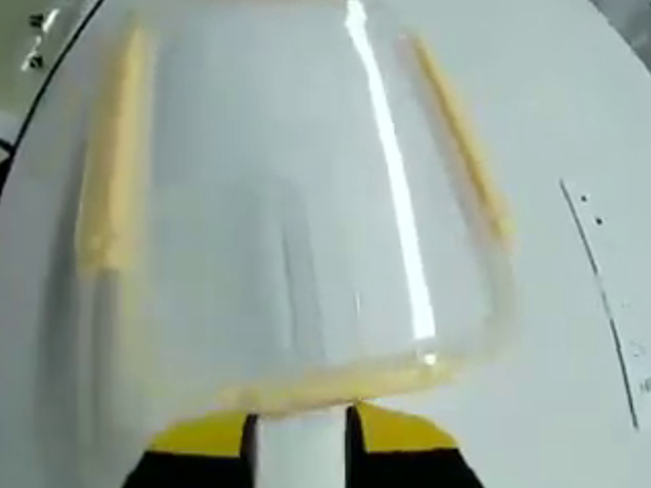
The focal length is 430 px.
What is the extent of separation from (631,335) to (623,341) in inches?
0.75

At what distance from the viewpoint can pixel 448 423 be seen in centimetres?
29.0

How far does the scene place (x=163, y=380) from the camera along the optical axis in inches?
10.13

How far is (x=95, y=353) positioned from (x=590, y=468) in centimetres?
41.1

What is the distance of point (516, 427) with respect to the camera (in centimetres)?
29.9

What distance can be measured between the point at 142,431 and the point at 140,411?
14mm

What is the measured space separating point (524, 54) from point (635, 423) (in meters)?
0.557

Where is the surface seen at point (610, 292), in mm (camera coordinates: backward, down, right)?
(-396, 56, 312)

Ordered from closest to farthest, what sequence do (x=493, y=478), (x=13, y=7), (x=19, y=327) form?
(x=19, y=327) < (x=493, y=478) < (x=13, y=7)

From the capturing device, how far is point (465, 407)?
29.9cm

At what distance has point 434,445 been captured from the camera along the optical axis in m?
0.089

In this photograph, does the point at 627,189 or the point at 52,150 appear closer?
the point at 52,150

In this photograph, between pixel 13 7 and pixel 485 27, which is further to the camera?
pixel 13 7

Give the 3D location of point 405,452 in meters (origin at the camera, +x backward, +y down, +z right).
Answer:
(-0.088, 0.047, 0.019)

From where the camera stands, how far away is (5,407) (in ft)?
0.701

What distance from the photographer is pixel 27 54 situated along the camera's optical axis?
1.273m

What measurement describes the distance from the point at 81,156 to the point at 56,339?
0.159m

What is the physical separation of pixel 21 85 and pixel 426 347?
1605 mm

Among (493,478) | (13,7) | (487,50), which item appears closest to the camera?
(493,478)

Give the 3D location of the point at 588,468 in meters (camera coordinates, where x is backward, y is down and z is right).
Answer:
(-0.293, 0.200, 0.235)

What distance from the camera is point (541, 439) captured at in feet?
0.979

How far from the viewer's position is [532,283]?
37.2 centimetres
